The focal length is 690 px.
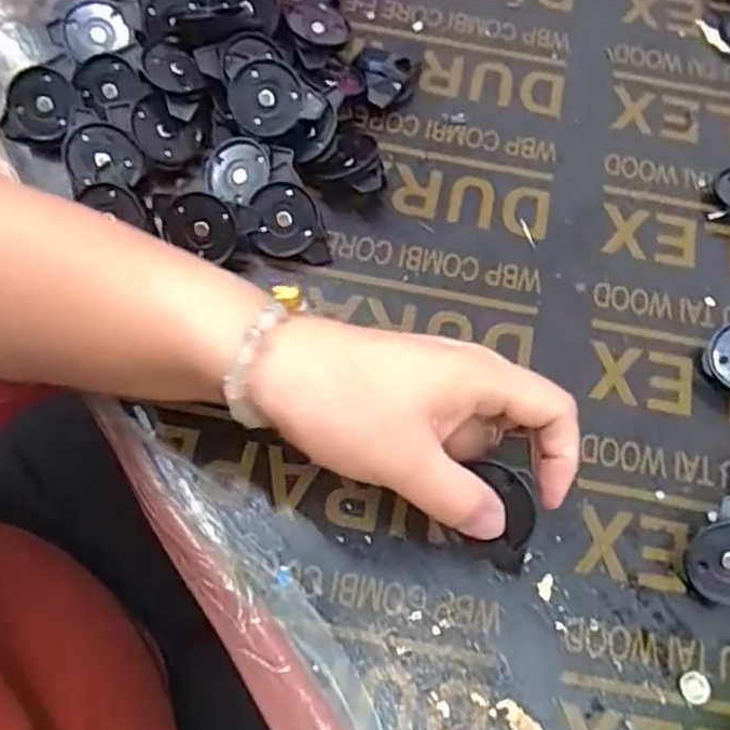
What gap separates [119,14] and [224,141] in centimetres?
11.9

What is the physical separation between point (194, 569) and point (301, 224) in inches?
7.89

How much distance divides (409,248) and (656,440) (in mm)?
182

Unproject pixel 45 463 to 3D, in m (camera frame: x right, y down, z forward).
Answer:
(-0.231, 0.072, 0.509)

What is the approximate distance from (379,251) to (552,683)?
0.843 feet

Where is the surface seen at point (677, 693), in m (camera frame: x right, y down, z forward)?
(0.156, 0.164, 0.335)

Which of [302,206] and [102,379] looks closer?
[102,379]

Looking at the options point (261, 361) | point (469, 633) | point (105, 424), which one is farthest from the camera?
point (105, 424)

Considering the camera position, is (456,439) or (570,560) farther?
(570,560)

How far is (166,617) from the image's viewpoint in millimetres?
504

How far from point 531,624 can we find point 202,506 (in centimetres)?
18.0

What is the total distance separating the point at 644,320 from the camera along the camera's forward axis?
16.28 inches

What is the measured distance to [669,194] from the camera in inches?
17.67

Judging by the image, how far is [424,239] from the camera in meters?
0.43

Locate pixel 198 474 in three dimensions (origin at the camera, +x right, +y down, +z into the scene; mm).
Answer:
(-89, 59, 373)

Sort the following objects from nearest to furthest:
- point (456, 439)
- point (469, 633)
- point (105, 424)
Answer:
point (456, 439) < point (469, 633) < point (105, 424)

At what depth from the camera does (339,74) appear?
1.469 ft

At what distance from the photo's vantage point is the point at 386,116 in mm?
455

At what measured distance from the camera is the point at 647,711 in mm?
333

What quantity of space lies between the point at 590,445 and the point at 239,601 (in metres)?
0.20

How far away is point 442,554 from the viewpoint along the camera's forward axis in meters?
0.36

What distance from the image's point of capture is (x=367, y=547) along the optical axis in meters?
0.36

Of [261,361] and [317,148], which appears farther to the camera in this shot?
[317,148]
